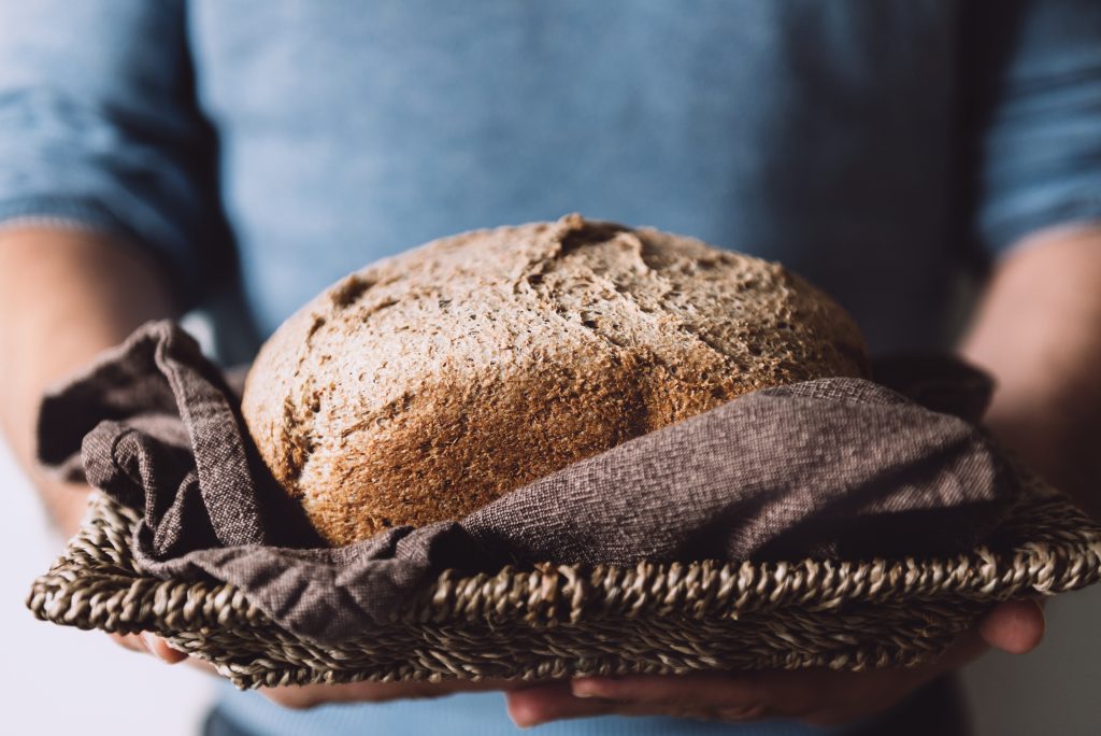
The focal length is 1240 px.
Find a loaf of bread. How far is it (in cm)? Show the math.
Pixel: (516, 365)
Edges: (247, 426), (829, 299)
Apparent size = sqrt((829 - 247)**2 + (426 - 299)**2) = 596 px
Actual size ~ 22.0 cm
Distance from the camera = focal length * actual size / apparent size = 1240 * 22.0 / 596 = 45.8 cm
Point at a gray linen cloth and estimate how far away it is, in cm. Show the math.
Pixel: (567, 513)
Edges: (52, 467), (1016, 480)
Apparent size = sqrt((1016 - 52)**2 + (480 - 467)**2) = 964 px
Actual size ~ 32.0 cm
Distance from the camera = focal length * actual size / apparent size = 1240 * 32.0 / 964 = 41.2 cm
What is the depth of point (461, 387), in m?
0.442
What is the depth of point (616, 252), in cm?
50.5
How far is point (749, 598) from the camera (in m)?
0.400
